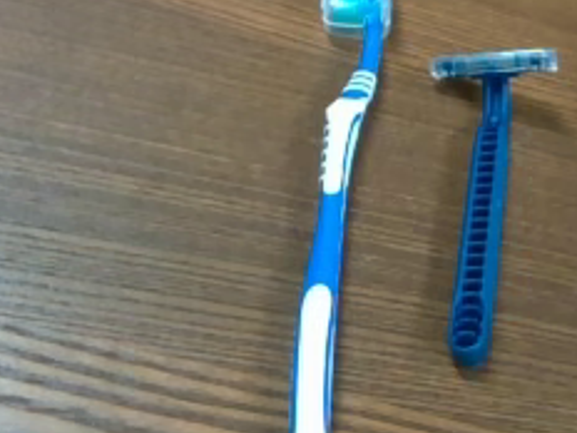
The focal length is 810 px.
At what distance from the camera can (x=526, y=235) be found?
9.84 inches

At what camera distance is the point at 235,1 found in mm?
289

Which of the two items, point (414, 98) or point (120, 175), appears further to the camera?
point (414, 98)

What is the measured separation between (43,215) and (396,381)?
10.5 centimetres

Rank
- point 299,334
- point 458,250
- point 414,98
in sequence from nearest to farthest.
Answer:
point 299,334 < point 458,250 < point 414,98

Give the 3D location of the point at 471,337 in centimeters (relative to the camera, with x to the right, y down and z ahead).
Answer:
(5.0, 3.3, 21.8)

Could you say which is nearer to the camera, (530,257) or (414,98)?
(530,257)

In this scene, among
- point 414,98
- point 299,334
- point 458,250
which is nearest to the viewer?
point 299,334

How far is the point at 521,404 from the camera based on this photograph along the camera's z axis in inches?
8.58

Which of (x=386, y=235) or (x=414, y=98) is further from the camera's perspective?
(x=414, y=98)

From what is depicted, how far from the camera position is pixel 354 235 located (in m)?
0.243

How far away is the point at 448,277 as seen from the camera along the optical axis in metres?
0.238

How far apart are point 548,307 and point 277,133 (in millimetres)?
100

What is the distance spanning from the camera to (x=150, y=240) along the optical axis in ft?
0.766

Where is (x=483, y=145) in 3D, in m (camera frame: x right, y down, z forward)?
(0.063, -0.023, 0.256)

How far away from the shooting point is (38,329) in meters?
0.216

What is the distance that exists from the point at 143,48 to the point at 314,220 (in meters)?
0.081

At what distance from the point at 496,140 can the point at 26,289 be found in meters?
0.143

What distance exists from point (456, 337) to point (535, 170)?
0.253 feet

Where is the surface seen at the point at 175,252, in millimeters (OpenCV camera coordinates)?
(-30, 10, 233)

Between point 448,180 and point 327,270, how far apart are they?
0.197ft

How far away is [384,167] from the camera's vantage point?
0.258 m

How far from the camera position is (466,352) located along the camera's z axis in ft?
0.711
